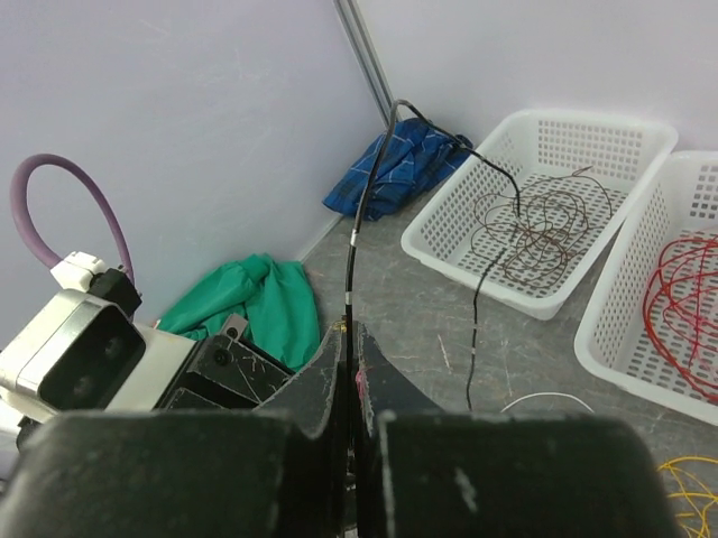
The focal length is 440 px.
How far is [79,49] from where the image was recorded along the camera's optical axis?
600mm

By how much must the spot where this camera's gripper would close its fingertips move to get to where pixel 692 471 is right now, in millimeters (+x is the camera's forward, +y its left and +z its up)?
(302, -351, -189)

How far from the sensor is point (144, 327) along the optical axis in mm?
199

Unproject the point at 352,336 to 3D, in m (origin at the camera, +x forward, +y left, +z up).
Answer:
(0.126, 0.001, -0.019)

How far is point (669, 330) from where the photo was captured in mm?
536

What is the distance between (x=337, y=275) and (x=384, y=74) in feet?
1.468

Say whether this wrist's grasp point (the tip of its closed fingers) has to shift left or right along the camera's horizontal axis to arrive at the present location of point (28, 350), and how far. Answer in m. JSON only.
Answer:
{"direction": "left", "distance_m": 0.119}

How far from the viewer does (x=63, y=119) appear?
2.017 feet

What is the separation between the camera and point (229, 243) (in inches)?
33.85

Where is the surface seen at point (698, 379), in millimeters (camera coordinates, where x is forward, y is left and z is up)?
(485, -382, -123)

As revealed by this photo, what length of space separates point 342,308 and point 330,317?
2.7 centimetres

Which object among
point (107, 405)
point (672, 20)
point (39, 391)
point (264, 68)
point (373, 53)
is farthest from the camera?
point (373, 53)

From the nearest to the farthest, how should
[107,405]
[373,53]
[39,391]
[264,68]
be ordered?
1. [39,391]
2. [107,405]
3. [264,68]
4. [373,53]

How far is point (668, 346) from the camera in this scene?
0.525 m

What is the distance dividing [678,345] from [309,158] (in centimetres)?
70.2

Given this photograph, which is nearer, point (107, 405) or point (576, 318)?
point (107, 405)

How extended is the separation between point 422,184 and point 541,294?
1.096 ft

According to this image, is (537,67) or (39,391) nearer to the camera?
(39,391)

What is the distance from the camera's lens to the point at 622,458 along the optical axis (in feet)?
0.103

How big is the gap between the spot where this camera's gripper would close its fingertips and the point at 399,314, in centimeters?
58.0

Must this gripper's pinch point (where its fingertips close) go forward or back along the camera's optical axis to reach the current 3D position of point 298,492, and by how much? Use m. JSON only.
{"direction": "back", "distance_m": 0.104}

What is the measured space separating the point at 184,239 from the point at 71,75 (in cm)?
30.1

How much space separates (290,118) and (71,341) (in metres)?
0.762

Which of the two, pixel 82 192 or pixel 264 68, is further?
pixel 264 68

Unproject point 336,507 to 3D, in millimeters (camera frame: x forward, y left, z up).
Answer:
(63, 3, -34)

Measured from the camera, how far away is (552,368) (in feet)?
1.872

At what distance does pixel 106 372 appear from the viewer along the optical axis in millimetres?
177
